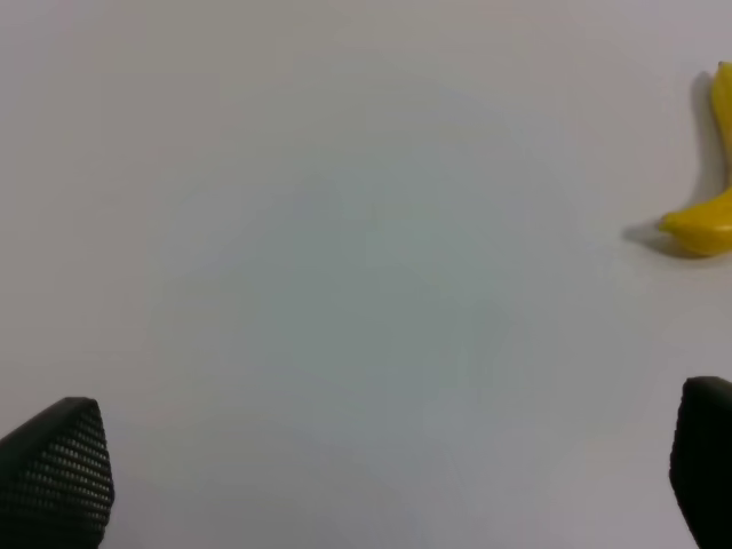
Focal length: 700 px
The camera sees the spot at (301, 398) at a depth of 378 millimeters.
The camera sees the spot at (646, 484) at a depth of 363 millimeters.
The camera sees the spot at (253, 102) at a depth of 492 millimeters.
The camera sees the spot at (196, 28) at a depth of 530 millimeters.
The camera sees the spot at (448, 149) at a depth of 480 millimeters.
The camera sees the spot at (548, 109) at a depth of 506 millimeters.
